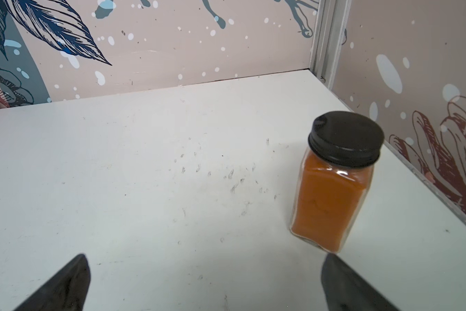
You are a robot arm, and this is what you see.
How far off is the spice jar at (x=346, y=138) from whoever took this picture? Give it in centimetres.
15.0 cm

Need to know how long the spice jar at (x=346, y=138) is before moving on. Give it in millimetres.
108 mm

